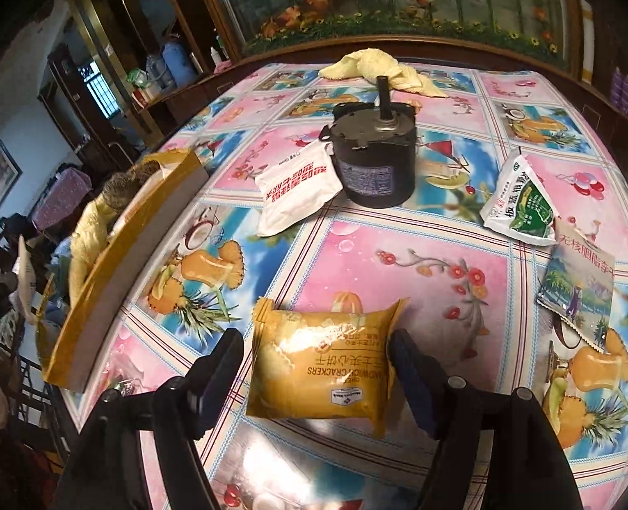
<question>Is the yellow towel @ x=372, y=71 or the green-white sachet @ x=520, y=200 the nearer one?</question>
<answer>The green-white sachet.</answer>
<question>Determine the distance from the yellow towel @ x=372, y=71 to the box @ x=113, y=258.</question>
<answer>407 mm.</answer>
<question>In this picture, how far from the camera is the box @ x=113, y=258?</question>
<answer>174 mm.</answer>
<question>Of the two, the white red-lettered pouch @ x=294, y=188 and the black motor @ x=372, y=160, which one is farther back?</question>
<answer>The white red-lettered pouch.</answer>
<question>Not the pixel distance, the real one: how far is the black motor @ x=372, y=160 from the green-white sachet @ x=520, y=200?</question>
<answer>109 mm.</answer>
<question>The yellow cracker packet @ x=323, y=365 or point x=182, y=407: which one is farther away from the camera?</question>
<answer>The yellow cracker packet @ x=323, y=365.</answer>
